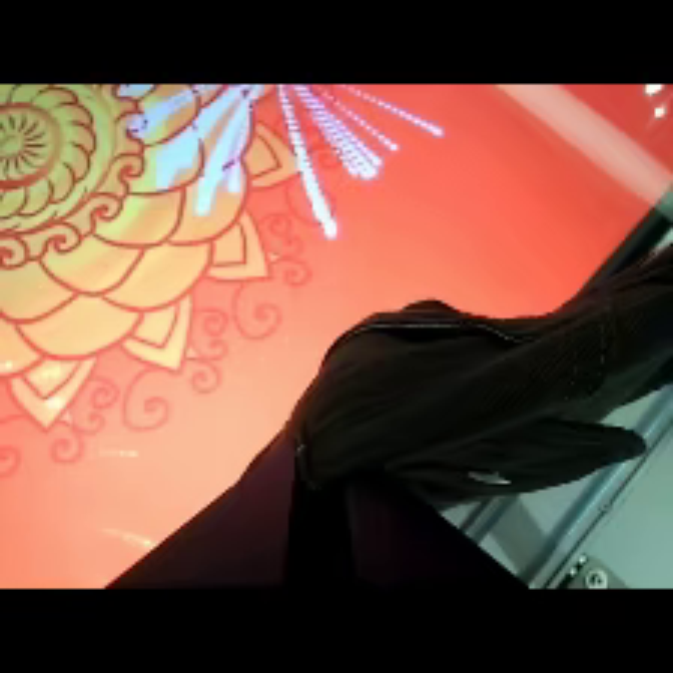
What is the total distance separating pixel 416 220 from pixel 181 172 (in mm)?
206

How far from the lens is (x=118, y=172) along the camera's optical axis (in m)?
0.620

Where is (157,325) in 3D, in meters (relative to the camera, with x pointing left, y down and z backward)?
(0.130, -0.019, -0.601)

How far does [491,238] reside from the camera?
24.16 inches

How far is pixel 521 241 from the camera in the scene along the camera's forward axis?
613mm

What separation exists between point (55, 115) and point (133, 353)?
0.735 feet

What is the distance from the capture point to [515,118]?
63.6 centimetres

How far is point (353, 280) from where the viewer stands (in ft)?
1.993

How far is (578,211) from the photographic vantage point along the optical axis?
0.617 m

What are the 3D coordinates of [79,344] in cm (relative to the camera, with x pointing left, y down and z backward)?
(19.4, -0.3, -59.8)

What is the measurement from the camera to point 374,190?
2.042 feet

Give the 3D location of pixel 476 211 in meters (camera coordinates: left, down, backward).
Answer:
(-0.139, -0.117, -0.619)

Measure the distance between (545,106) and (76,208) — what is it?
0.418 m

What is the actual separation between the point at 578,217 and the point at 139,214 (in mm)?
374

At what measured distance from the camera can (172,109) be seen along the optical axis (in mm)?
633

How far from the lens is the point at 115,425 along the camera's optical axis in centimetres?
58.8

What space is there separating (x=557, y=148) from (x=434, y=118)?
4.34 inches

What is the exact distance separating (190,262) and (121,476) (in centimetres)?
18.5
